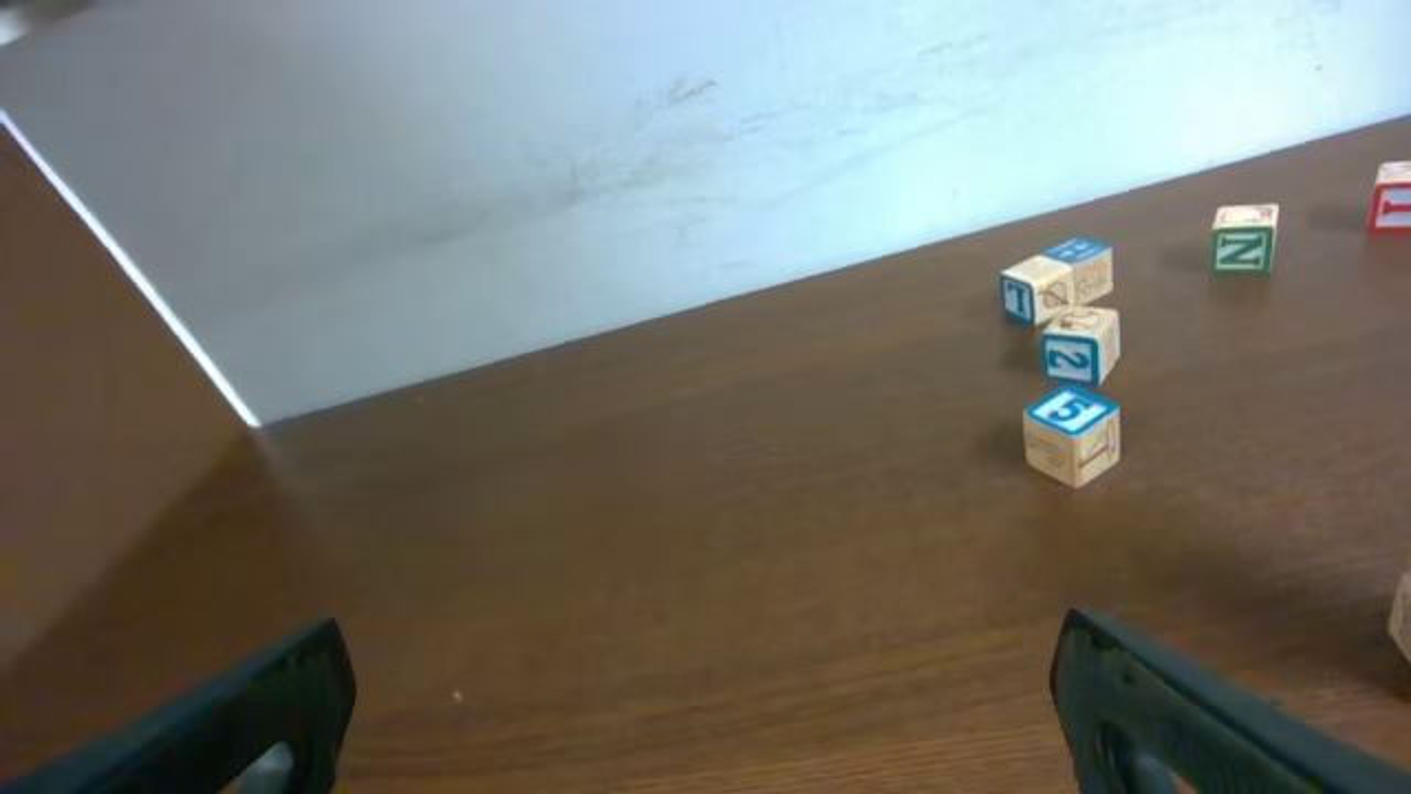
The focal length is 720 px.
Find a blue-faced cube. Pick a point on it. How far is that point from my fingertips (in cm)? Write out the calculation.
Where the fingertips would meet: at (700, 652), depth: about 9.5 cm
Blue-faced cube: at (1074, 417), depth: about 31.9 cm
Ahead = object depth - fingertip depth = 31.9 - 9.5 = 22.4 cm
Right of the fingertips: about 16.5 cm
Down from the fingertips: about -2.5 cm
Total distance = sqrt(ahead^2 + right^2 + down^2) = sqrt(22.4^2 + 16.5^2 + (-2.5)^2) = 27.9 cm
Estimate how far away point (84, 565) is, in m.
0.55
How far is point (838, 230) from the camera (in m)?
0.60
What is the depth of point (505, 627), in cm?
36.1
